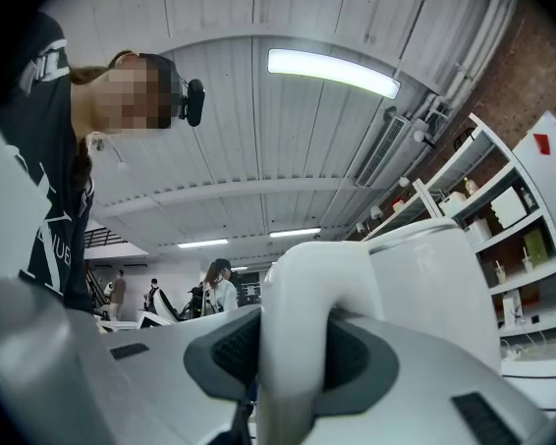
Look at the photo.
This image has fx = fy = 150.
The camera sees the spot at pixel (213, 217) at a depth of 314 cm.
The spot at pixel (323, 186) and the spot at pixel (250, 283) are 393 cm apart.
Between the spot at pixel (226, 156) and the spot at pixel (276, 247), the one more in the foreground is the spot at pixel (226, 156).
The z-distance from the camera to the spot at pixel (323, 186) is 239 cm.
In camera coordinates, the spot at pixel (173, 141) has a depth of 157 cm.
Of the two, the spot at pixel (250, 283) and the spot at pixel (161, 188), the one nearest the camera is the spot at pixel (161, 188).
